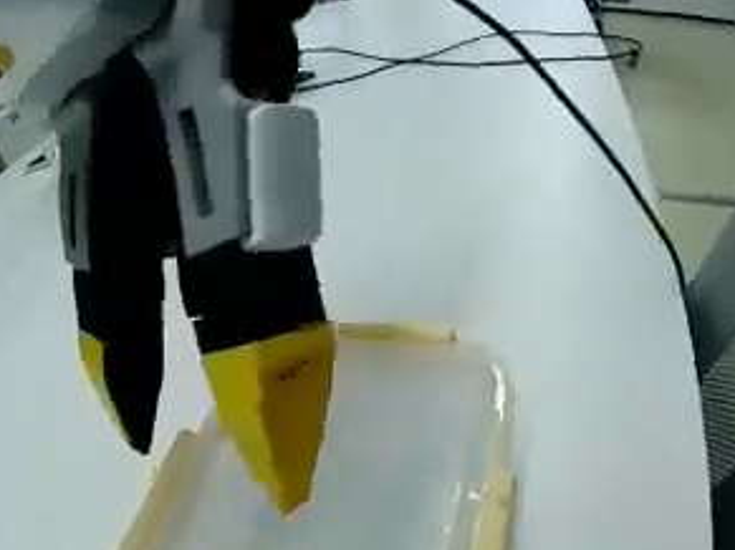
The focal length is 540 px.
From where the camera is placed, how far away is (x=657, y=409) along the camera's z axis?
22.7cm

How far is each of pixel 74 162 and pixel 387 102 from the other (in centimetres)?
54.3

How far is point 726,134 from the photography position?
7.095ft

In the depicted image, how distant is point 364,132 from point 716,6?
17.105 feet

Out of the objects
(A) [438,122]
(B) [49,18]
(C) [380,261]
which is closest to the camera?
(B) [49,18]

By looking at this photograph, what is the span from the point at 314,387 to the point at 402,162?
0.396 meters

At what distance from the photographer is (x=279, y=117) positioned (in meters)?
0.110

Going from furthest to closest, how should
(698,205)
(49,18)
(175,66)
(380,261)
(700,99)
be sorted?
(700,99) → (698,205) → (380,261) → (175,66) → (49,18)

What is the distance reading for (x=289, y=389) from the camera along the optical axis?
0.387 ft

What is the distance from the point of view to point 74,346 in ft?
1.201

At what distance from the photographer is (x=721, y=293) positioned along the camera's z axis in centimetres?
26.6

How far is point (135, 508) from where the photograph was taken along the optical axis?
240 millimetres

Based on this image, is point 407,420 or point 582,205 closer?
point 407,420

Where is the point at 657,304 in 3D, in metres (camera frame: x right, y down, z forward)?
(0.173, 0.014, 0.286)

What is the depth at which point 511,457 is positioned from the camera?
0.225 meters

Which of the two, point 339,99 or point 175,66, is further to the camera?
point 339,99

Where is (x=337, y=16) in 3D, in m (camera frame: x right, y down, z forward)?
(-0.097, -0.740, 1.400)

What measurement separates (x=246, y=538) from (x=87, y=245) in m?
0.146

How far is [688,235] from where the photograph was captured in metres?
1.601

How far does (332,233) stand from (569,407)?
0.761 feet

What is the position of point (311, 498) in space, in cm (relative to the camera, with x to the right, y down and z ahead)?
(-2.7, 10.1, 22.9)

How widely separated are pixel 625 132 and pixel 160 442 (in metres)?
0.491
